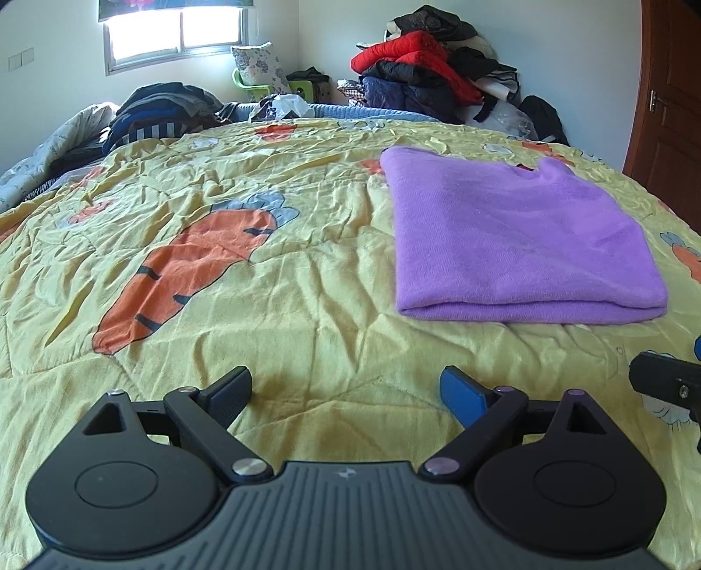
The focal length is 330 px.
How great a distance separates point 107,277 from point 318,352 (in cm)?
19.0

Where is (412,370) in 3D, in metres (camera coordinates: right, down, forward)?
(0.032, 0.038, 0.155)

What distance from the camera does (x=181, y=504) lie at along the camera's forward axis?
4.5 centimetres

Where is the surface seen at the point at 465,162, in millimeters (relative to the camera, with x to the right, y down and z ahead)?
(126, -137, 314)

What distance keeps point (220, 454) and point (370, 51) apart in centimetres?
189.5

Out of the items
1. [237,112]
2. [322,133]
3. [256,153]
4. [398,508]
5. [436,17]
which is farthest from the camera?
[436,17]

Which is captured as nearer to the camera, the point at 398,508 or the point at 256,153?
the point at 398,508

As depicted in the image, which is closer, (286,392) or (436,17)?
(286,392)

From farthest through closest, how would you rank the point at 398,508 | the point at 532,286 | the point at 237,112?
the point at 237,112 → the point at 532,286 → the point at 398,508

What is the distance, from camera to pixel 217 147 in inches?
20.11

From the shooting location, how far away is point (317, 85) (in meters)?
2.172

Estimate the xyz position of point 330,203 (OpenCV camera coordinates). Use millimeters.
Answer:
(-16, -86, 309)

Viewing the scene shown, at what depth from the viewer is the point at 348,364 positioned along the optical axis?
15.9 cm

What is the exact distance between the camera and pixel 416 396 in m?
0.145

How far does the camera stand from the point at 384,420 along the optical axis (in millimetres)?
136

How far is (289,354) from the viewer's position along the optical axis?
6.51 inches

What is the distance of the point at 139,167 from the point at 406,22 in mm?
1641

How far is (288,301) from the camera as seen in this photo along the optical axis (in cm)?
19.9

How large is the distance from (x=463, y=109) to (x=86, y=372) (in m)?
1.784

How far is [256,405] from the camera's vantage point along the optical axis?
143 millimetres

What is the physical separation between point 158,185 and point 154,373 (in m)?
0.325

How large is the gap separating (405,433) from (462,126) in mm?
757
